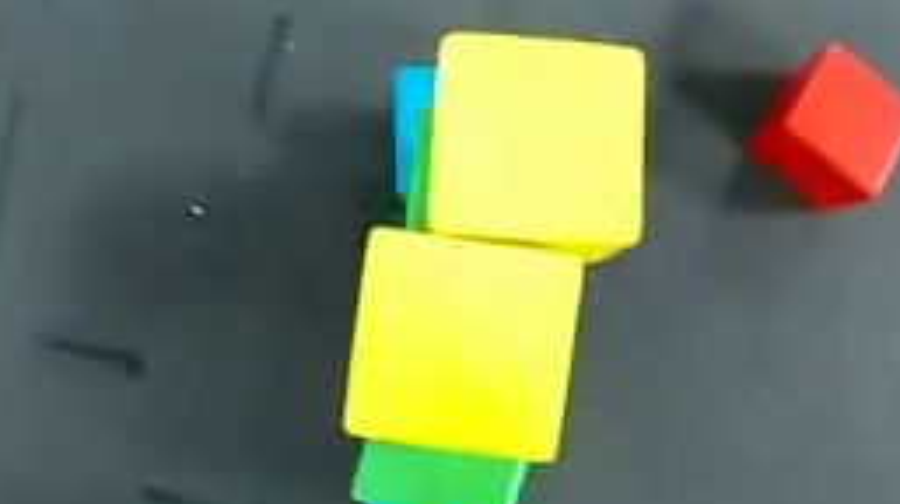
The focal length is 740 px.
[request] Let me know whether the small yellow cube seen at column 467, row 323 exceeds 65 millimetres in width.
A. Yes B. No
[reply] B. No
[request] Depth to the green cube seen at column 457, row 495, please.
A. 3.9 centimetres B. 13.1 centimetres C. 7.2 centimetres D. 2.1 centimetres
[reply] B. 13.1 centimetres
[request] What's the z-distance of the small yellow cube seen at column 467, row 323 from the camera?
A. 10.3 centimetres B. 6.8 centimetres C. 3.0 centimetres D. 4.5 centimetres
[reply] A. 10.3 centimetres
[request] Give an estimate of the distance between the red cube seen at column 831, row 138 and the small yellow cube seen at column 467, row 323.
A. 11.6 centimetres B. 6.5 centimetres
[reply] A. 11.6 centimetres
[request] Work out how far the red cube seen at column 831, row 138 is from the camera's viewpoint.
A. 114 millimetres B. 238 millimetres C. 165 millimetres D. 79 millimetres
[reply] C. 165 millimetres
